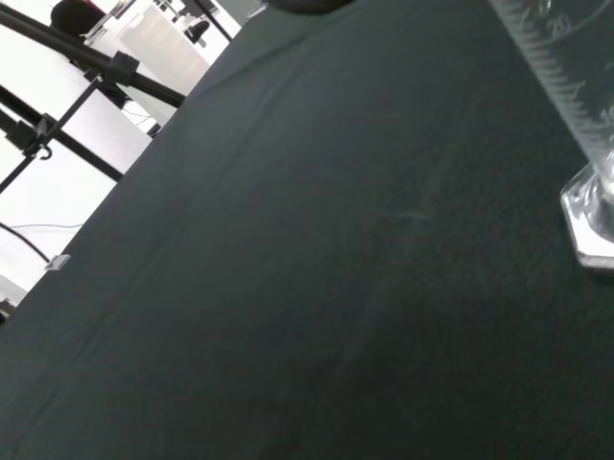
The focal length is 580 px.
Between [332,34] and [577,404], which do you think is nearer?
[577,404]

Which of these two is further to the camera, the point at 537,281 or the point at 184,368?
the point at 184,368

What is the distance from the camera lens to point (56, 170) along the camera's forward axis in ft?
8.22

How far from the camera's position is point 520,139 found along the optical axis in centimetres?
24.4

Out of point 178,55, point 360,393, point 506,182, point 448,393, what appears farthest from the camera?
point 178,55

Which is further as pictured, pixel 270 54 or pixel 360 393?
pixel 270 54

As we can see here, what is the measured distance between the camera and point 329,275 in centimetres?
27.0

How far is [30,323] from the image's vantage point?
0.53 metres

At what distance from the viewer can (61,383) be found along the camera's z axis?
0.39 meters

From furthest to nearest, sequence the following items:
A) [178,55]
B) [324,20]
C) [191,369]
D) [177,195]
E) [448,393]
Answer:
[178,55]
[324,20]
[177,195]
[191,369]
[448,393]

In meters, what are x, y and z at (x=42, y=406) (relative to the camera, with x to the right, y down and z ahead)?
(-0.175, 0.116, 0.388)

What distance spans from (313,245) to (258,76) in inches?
13.02

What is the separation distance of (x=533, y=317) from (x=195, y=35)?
137.28 inches

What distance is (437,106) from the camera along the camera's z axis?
1.009 feet

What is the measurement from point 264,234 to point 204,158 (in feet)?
0.65

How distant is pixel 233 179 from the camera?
17.17 inches

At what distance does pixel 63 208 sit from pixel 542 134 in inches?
101.10

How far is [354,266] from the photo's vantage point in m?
0.26

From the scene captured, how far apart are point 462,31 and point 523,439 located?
0.26m

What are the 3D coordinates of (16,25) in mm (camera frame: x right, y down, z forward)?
(-348, -245, 703)

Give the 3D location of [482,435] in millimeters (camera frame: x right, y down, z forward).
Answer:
(49, 58, 168)

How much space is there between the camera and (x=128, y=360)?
1.149 feet

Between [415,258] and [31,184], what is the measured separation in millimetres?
2504
